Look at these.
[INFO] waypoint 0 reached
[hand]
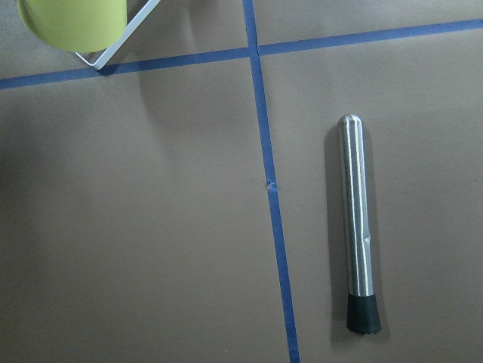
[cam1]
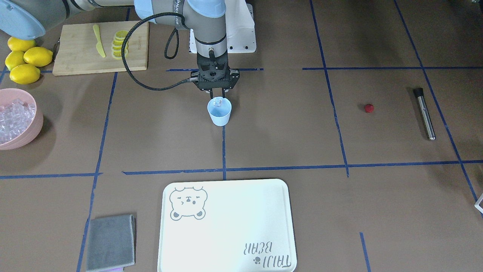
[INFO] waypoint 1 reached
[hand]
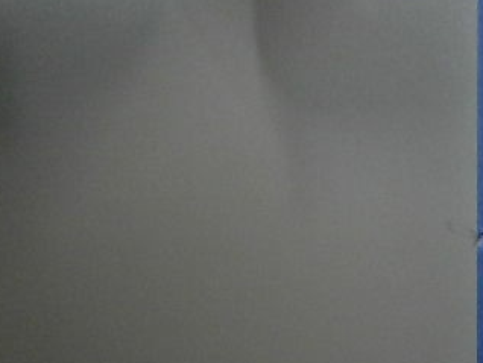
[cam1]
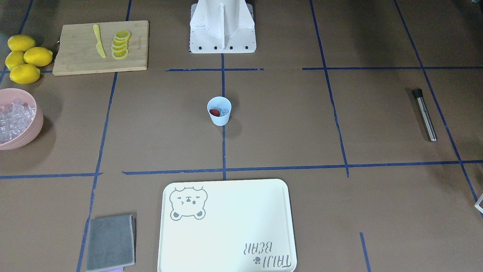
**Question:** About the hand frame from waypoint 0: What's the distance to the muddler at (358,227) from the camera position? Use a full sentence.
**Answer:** Relative to the camera, the muddler at (358,227) sits at a depth of 339 mm.

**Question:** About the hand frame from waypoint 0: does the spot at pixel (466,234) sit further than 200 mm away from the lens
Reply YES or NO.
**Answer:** YES

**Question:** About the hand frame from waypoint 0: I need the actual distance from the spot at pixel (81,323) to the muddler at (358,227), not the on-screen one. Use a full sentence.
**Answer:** The spot at pixel (81,323) and the muddler at (358,227) are 289 mm apart.

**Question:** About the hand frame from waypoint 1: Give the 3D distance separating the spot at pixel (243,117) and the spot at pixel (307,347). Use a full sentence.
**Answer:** The segment joining the spot at pixel (243,117) and the spot at pixel (307,347) has a length of 120 mm.

